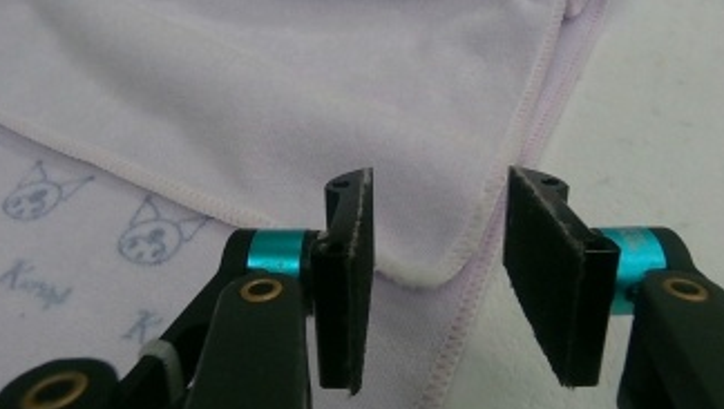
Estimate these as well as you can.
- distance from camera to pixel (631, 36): 7.9 inches.
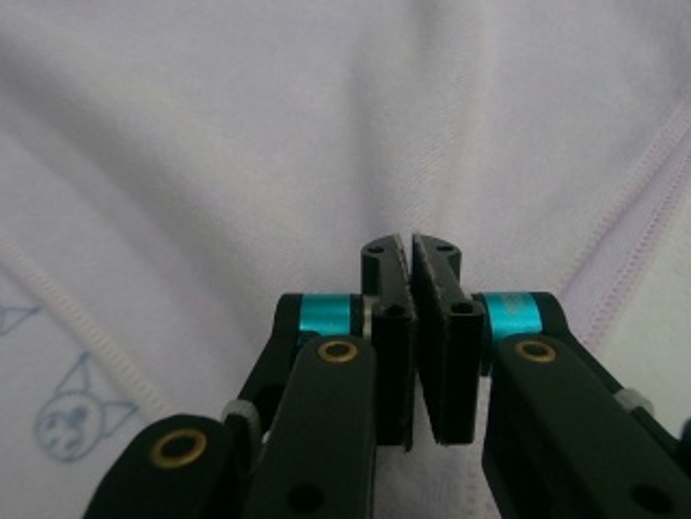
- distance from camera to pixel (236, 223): 6.4 inches.
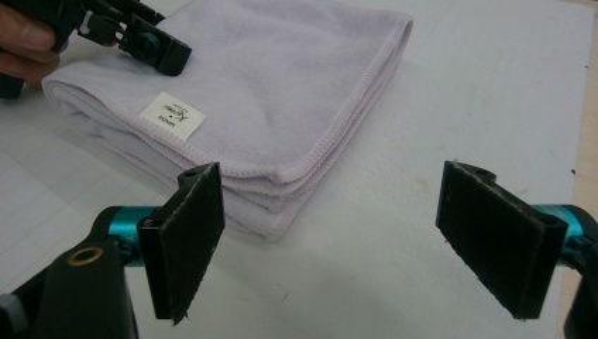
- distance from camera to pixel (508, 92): 8.9 inches.
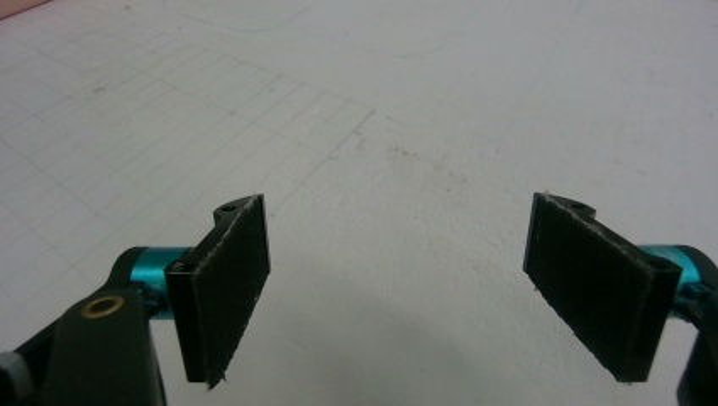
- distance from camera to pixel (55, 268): 6.6 inches.
